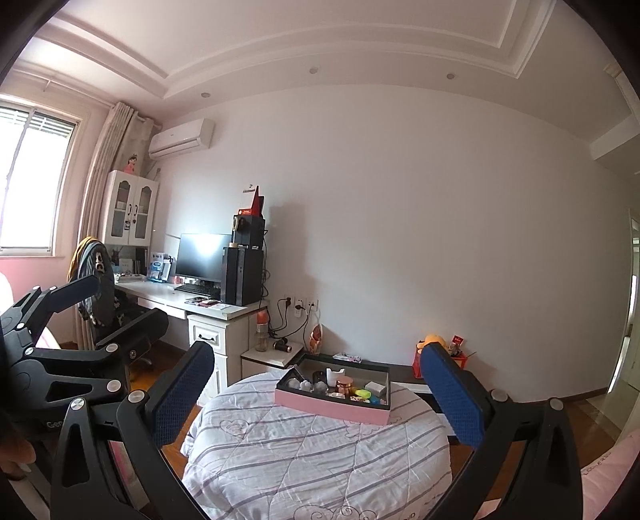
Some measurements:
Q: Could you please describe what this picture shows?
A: A wide-angle view of a room shows black gripper arms with blue pads in front of an open box of small items on a white quilted cover, with a desk, a monitor and a window in the background.
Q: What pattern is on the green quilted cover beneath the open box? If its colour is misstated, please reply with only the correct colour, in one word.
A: White
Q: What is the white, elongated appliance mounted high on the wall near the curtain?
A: An air conditioner
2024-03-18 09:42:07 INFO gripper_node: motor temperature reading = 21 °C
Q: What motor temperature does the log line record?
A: 21 °C
Q: What is the depth value of the pink box seen at (x=332, y=405)?
A: 517 mm
